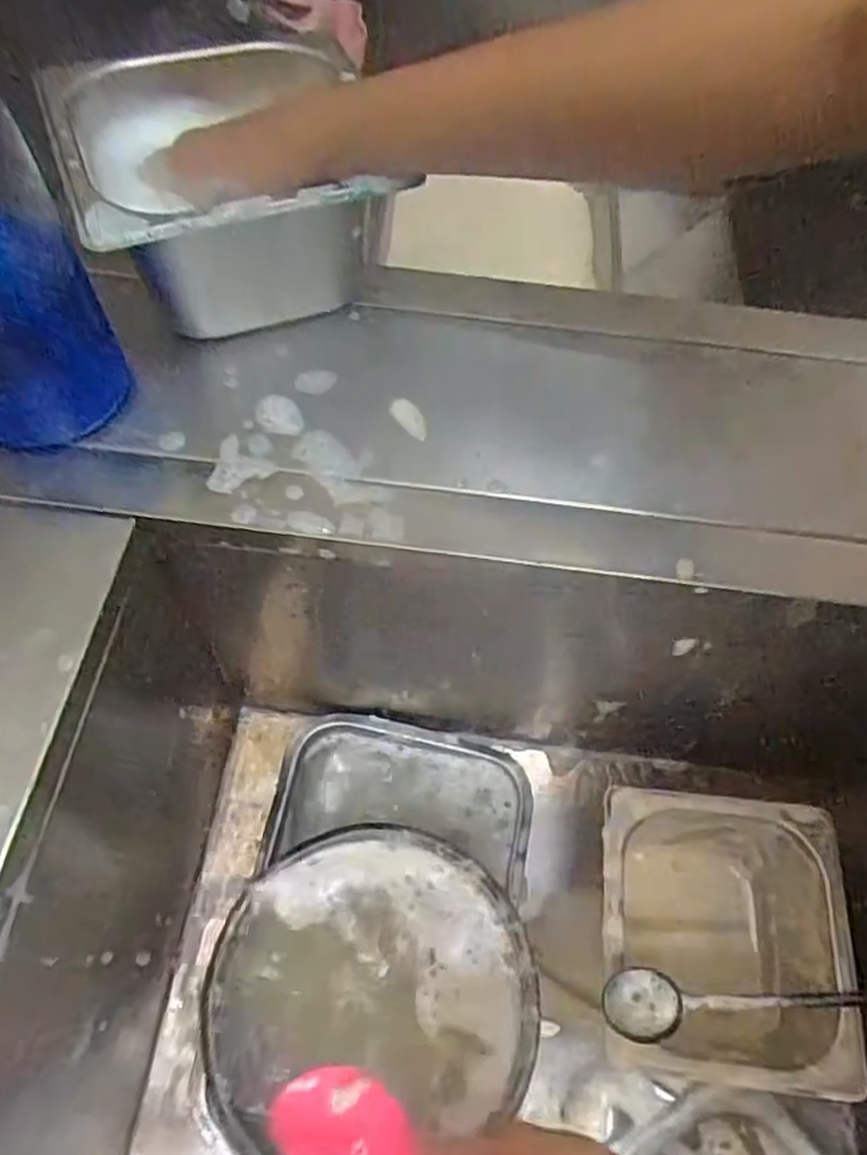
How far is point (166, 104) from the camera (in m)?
0.403
